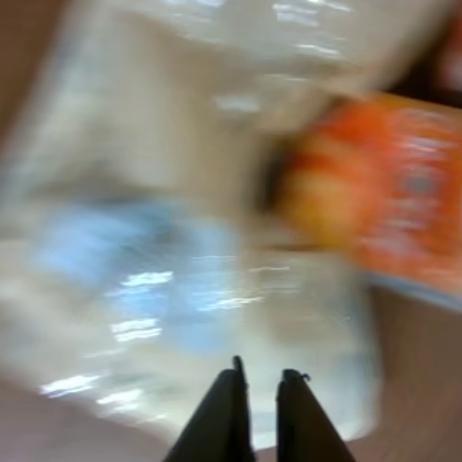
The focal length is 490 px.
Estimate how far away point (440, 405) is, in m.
0.148
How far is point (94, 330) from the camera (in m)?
0.166
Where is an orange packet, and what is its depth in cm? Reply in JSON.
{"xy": [432, 188], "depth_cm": 13.5}
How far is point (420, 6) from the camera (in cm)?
15.7
